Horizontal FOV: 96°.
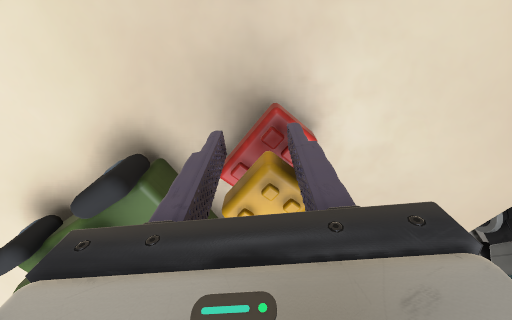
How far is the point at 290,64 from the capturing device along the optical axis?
0.22 m

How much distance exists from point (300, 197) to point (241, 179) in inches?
1.85

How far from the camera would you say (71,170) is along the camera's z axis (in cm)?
28.3

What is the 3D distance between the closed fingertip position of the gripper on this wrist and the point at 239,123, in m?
0.05

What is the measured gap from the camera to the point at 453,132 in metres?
0.25

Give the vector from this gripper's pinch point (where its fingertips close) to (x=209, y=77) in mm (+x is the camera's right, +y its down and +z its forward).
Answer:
(-47, -64, 23)

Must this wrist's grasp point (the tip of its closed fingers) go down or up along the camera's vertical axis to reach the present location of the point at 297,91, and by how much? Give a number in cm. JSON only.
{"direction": "up", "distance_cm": 5.2}

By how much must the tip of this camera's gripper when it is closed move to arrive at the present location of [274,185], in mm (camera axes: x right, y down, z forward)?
(13, 37, -48)

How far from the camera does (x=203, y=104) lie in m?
0.24

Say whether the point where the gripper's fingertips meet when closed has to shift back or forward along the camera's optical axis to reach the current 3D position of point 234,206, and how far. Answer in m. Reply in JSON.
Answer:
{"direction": "back", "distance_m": 0.039}

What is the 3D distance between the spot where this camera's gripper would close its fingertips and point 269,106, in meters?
0.05

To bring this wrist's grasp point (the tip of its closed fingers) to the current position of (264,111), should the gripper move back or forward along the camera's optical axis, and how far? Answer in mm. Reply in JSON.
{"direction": "forward", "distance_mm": 38}

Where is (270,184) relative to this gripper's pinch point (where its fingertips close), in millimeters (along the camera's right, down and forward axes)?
(10, 35, -52)

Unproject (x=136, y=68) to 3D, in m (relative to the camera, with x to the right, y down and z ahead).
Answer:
(-0.119, -0.091, 0.229)

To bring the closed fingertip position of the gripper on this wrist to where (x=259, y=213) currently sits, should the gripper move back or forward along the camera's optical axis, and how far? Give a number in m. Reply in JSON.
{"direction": "back", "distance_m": 0.037}

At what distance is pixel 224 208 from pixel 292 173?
5.7 centimetres

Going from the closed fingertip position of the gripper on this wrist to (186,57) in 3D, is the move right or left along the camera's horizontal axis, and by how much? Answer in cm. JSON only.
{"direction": "left", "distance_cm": 6.8}

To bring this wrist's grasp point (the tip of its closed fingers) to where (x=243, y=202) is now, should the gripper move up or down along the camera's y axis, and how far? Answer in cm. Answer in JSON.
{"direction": "down", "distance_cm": 5.0}

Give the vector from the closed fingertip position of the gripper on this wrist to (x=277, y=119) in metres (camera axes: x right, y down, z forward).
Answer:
(0.020, -0.020, 0.011)

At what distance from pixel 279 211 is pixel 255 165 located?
3.8 cm
